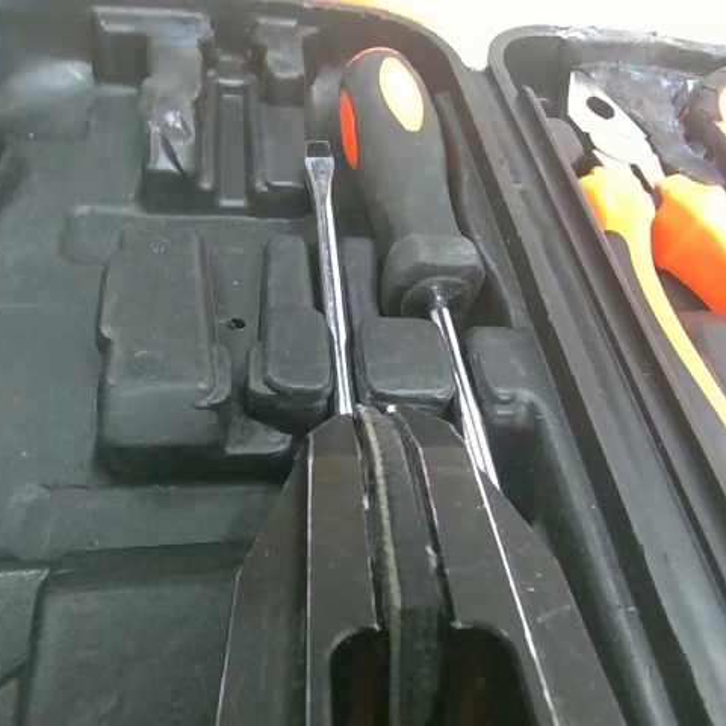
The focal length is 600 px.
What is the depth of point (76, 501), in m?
0.110
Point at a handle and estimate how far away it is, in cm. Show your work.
Pixel: (389, 120)
Endpoints: (347, 159), (441, 135)
Size in the image = sqrt((441 - 347)^2 + (159 - 135)^2) = 97 px
Real size ≈ 2.5 cm
Distance = focal length * real size / size in the image = 600 * 2.5 / 97 = 15.5 cm
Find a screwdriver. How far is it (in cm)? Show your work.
Pixel: (433, 273)
Endpoints: (381, 281), (478, 257)
Size in the image = sqrt((478 - 381)^2 + (281 - 257)^2) = 100 px
Real size ≈ 2.2 cm
Distance = focal length * real size / size in the image = 600 * 2.2 / 100 = 13.2 cm
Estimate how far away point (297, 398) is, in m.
0.112
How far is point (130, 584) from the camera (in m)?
0.088
